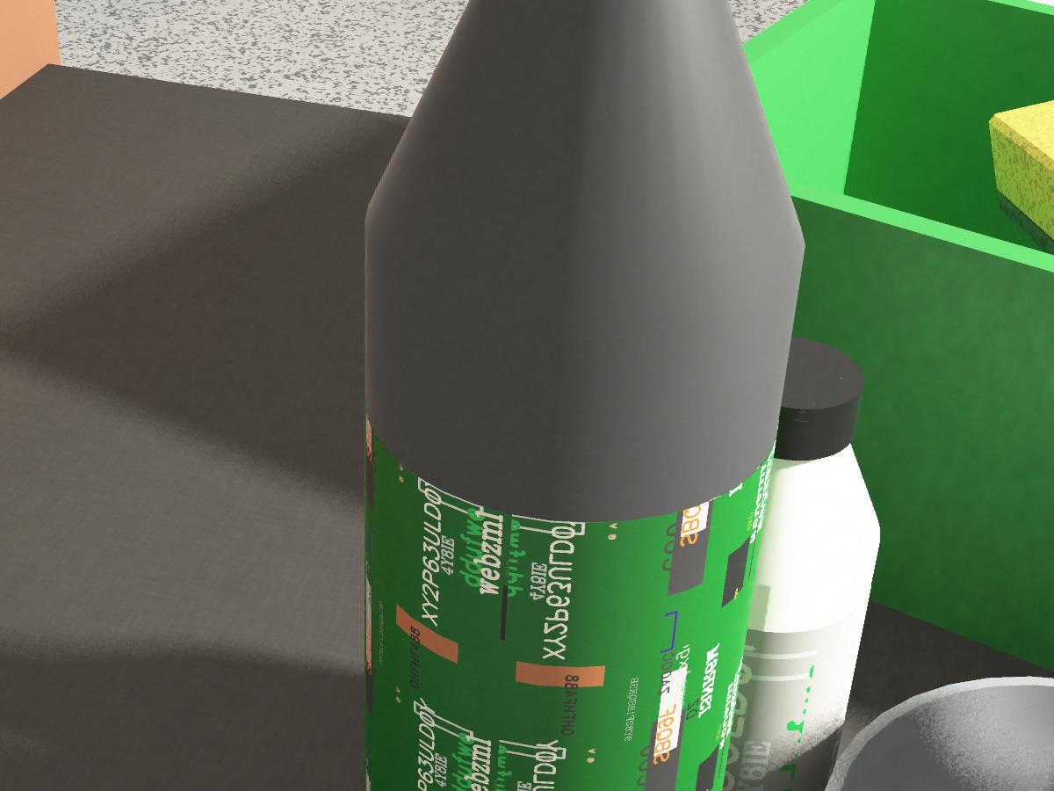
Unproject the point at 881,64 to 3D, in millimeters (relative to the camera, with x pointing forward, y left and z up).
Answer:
(642, -132, 123)

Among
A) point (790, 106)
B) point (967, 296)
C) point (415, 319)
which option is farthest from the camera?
point (790, 106)

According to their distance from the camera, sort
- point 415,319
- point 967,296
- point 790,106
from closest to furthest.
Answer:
point 415,319 → point 967,296 → point 790,106

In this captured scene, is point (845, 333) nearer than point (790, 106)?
Yes

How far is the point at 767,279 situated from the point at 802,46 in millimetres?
324

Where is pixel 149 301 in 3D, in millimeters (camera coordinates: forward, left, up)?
(640, 140, 35)

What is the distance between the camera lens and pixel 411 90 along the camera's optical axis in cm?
314.3

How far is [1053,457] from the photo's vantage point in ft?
1.505

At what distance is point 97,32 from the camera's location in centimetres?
330.6

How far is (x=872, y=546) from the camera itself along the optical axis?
38.3 centimetres

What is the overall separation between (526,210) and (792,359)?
4.98 inches

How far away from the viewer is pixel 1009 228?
0.643 meters

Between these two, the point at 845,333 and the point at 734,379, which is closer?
the point at 734,379

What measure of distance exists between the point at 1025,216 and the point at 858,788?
0.677 ft

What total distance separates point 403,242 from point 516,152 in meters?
0.026

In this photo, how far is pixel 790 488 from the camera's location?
0.369 meters

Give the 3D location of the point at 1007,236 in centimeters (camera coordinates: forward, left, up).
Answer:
(64.5, -18.0, 5.9)

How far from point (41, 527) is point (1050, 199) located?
312 mm

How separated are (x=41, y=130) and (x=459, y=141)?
1.767ft

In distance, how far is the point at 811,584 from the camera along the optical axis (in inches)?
14.65

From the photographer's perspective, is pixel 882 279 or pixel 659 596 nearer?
pixel 659 596

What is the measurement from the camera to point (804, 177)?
2.058 feet

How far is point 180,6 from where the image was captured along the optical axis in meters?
3.449
